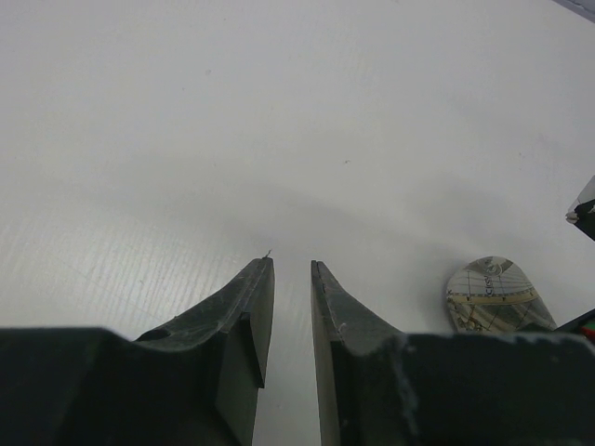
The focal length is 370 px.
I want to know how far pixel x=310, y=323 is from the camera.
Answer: Around 0.24 meters.
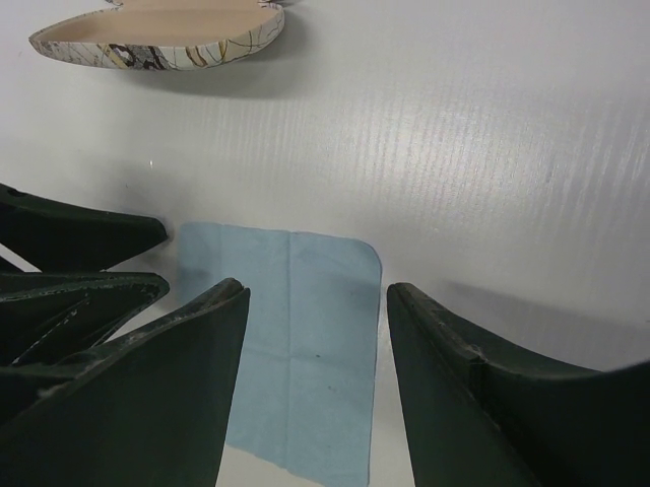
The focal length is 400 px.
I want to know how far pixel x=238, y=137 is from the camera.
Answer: Around 0.22 meters.
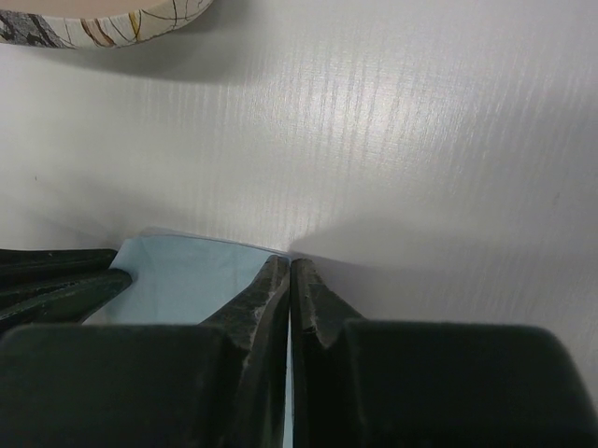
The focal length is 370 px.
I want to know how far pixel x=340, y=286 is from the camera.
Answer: Around 0.15 meters.
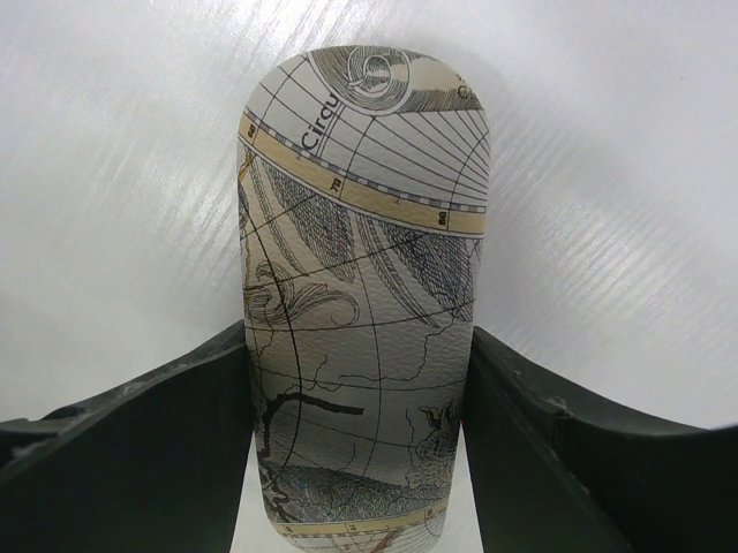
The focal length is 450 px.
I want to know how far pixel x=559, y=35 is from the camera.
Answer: Around 0.12 meters.
